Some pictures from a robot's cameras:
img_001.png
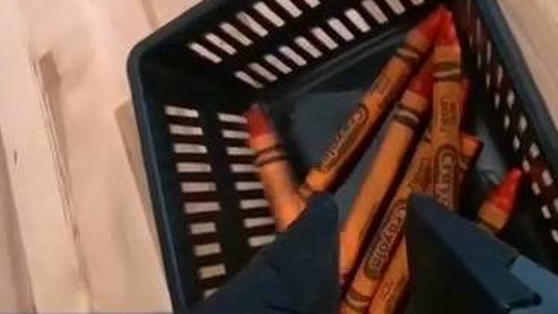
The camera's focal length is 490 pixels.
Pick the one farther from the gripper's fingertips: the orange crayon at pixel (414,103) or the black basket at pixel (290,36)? black basket
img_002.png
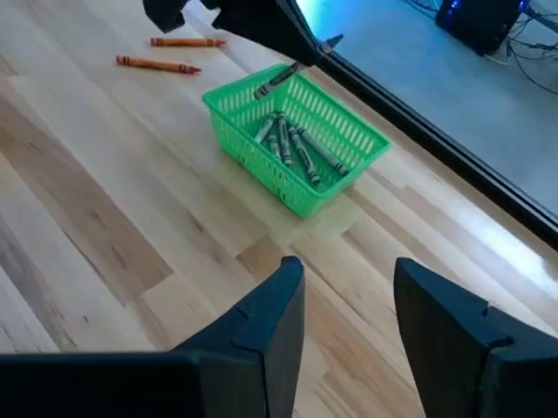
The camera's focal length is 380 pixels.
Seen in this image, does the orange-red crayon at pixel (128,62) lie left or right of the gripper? left
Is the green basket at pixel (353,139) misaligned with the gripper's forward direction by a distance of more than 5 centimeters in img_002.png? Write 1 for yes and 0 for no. 0
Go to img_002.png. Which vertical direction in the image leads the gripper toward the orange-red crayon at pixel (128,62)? up
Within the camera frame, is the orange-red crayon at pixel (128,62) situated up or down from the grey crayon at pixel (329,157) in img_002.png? up
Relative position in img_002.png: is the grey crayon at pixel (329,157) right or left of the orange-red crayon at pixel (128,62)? right
